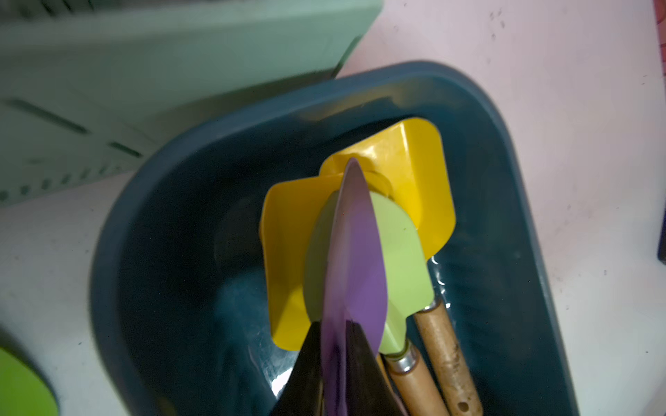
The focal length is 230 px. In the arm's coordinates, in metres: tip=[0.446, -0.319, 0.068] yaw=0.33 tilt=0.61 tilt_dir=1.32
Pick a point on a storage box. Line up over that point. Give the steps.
Storage box: at (108, 252)
Spot straight below the gripper: (304, 294)
Offset right in the image ≈ -0.066 m
Offset up in the image ≈ 0.038 m
Image right, in the arm's axes = (cos(yaw), sin(yaw)) = (cos(0.33), sin(0.33)) = (0.946, 0.324)
Image up, in the arm's axes = (-sin(yaw), cos(yaw)) = (-0.324, 0.946)
Move = offset right * image right + offset up * image up = -0.066 * (0.946, 0.324) + 0.038 * (-0.324, 0.946) = (-0.075, 0.015) m
New position = tip + move = (0.446, -0.319) + (-0.075, 0.015) = (0.371, -0.304) m
Distance to move = sqrt((-0.075)^2 + 0.015^2) = 0.076 m
Already lined up (within 0.02 m)? 0.076 >= 0.02, so no
